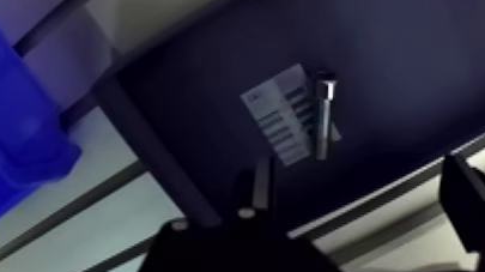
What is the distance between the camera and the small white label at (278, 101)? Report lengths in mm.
244
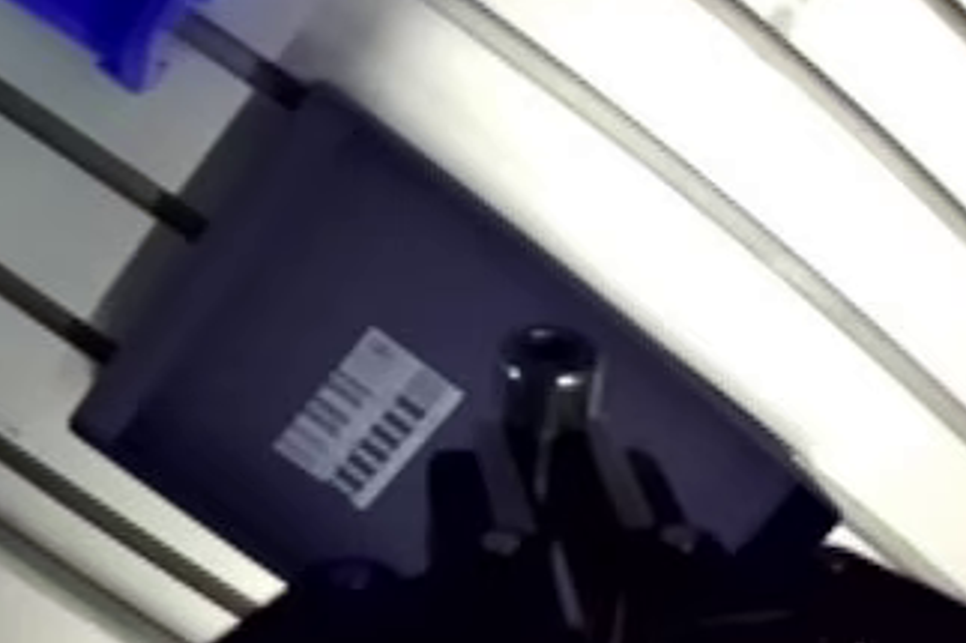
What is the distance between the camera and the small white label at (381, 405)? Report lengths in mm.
354
